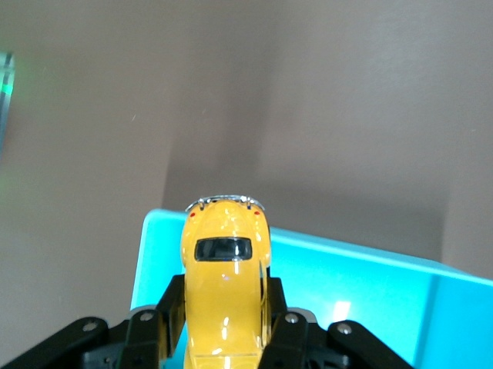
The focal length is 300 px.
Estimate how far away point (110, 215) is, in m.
0.40
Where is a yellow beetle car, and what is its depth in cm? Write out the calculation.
Location: (226, 234)
Edges: (185, 282), (266, 282)
Size in the image = 266 - 185 = 81 px
True size: about 3.8 cm
Depth = focal length * true size / size in the image = 300 * 3.8 / 81 = 14.1 cm
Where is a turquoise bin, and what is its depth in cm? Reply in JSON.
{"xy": [427, 307], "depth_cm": 33.5}
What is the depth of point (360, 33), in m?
0.34
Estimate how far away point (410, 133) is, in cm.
33.6
